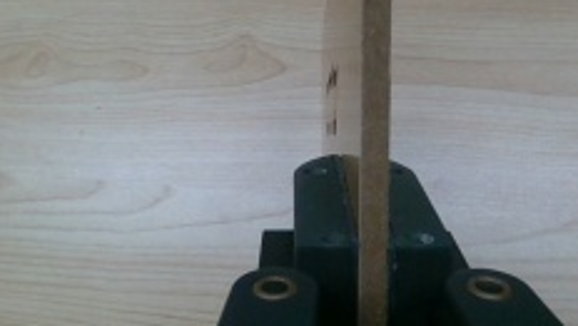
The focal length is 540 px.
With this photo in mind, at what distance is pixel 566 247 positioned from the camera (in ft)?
0.701

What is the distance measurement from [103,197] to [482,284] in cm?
20.7

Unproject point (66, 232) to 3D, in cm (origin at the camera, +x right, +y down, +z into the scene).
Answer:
(-10.1, 3.2, 24.8)

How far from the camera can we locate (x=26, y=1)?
286 mm

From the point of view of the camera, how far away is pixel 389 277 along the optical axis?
3.12 inches

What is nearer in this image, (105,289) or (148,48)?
(105,289)

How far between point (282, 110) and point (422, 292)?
0.174 metres

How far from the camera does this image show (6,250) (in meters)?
0.250

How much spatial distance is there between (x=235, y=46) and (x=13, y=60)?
11.5cm

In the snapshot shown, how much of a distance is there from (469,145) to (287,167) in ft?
0.260

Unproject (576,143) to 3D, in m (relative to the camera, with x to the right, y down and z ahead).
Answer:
(0.121, -0.008, 0.224)

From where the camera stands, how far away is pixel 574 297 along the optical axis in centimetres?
20.8

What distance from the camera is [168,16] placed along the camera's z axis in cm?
27.0

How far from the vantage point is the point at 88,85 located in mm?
266

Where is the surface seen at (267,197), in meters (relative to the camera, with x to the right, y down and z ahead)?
(-0.009, 0.015, 0.237)

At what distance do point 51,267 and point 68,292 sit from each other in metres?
0.015

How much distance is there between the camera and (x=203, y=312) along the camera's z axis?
0.229m

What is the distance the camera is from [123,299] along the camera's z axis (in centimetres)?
23.6

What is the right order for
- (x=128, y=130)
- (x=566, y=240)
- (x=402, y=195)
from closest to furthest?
(x=402, y=195) → (x=566, y=240) → (x=128, y=130)

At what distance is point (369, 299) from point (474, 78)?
188mm

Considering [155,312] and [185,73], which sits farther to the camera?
[185,73]

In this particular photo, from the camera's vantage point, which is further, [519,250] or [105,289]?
[105,289]

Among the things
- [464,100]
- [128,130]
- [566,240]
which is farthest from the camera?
[128,130]
